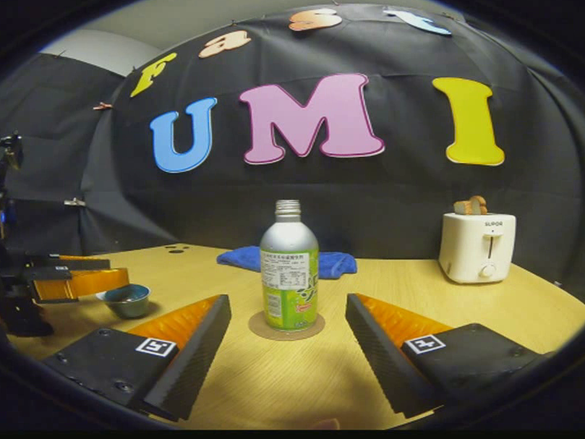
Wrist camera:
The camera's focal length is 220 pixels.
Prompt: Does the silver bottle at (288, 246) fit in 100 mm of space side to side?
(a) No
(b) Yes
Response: b

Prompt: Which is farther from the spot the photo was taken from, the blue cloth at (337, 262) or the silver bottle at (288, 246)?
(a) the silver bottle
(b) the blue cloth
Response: b

